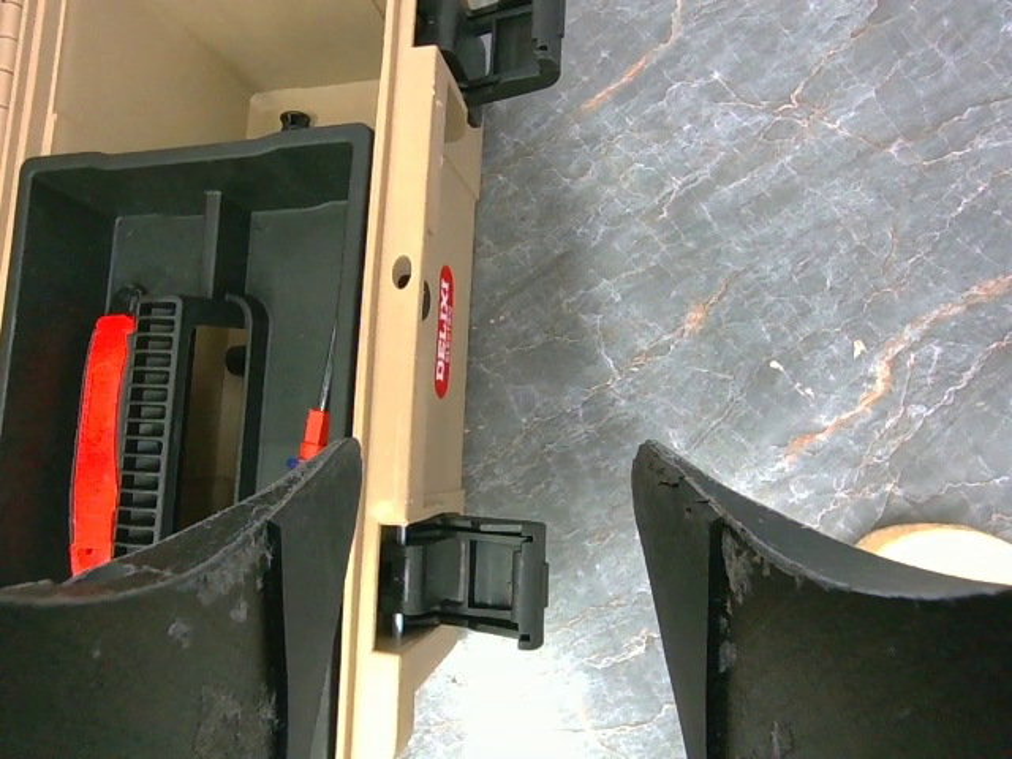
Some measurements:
**Question:** From the image, estimate how long the black latch @ x=472, y=573 really is. Report lengths in metres.
**Answer:** approximately 0.069 m

**Question:** Which lies at the greater depth: the black inner tray or the black latch @ x=472, y=573?
**Answer:** the black inner tray

**Question:** For a two-finger grasp, how wide is the black latch @ x=472, y=573? Report lengths in metres.
**Answer:** approximately 0.048 m

